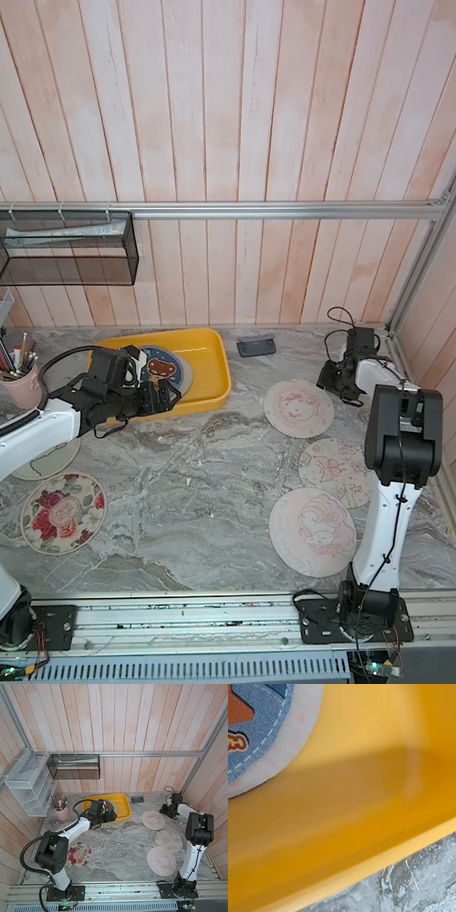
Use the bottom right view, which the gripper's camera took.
- How far does the pale coaster seen at (310,691) lie from the point of view of this shot? Reply in plain English.
- The camera is separated from the pale coaster seen at (310,691) by 8.6 in.
- How far does the yellow storage box seen at (366,795) lie from the point of view of this shot? Reply in plain English.
- The camera is separated from the yellow storage box seen at (366,795) by 9.3 in.
- How far does the spot at pixel (421,746) lie from the point of view of this shot? Reply in plain English.
- The camera is separated from the spot at pixel (421,746) by 10.1 in.
